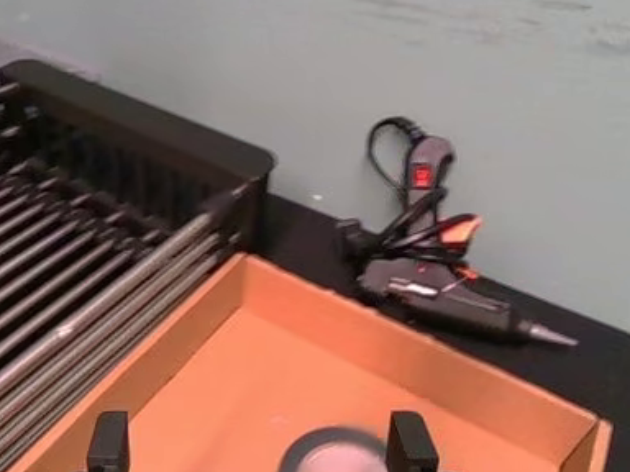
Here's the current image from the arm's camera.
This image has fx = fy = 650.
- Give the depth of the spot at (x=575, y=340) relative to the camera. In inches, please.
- Close to 15.2 in.
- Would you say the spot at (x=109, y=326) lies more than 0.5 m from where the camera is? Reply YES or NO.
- NO
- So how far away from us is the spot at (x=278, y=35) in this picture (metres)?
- About 0.420 m.
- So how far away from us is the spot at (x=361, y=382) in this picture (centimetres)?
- Depth: 35.4 cm.
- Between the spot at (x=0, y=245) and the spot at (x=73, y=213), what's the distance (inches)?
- Roughly 2.0 in in a straight line.
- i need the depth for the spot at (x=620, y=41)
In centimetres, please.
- Looks like 33.2 cm.
